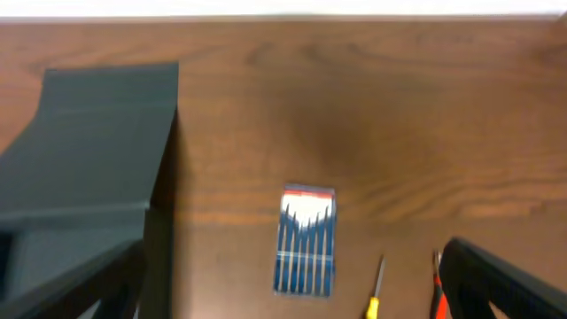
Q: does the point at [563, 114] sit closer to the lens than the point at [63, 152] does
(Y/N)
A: N
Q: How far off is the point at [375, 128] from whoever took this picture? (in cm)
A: 42.3
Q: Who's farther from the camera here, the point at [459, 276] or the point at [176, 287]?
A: point at [176, 287]
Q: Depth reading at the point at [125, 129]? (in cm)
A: 39.1
